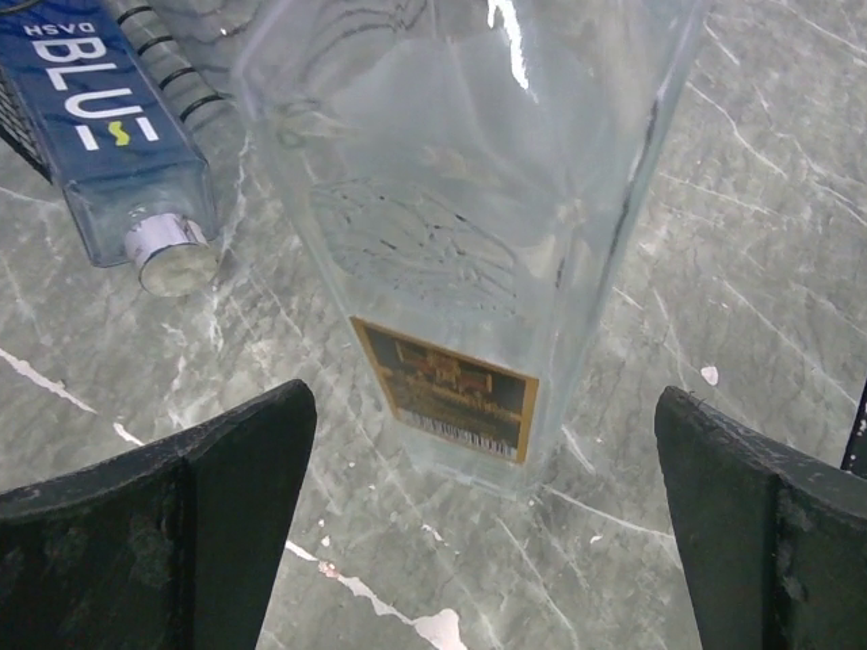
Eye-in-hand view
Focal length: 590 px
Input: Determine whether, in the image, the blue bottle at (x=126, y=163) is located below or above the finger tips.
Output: Above.
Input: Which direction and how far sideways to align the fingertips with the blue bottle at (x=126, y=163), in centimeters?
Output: 16.4 cm left.
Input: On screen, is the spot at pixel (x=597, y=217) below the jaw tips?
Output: No.
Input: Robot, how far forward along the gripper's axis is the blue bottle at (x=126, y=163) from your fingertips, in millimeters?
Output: Approx. 138 mm.
